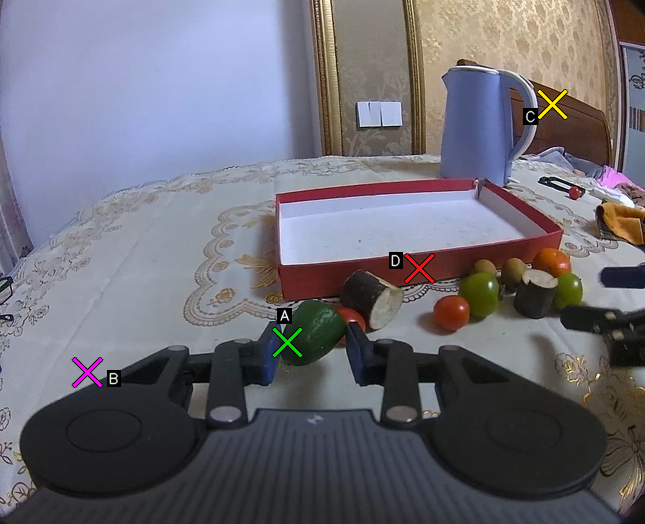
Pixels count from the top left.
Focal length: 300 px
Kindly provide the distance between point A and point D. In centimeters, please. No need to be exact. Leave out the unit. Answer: 15
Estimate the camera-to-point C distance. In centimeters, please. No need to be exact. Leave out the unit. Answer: 112
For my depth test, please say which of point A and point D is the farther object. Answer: point D
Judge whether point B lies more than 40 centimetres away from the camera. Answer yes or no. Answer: No
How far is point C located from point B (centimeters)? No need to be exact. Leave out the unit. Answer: 202
